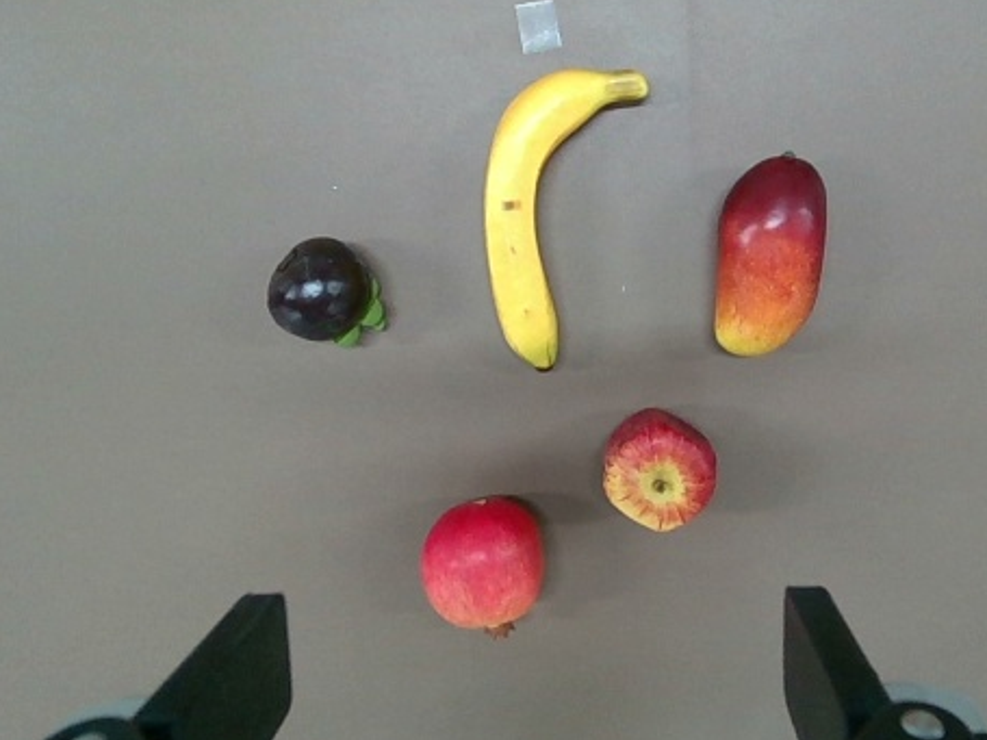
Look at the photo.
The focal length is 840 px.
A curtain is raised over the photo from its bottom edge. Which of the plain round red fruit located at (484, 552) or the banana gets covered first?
The plain round red fruit
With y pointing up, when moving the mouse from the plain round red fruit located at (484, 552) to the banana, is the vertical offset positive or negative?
Positive
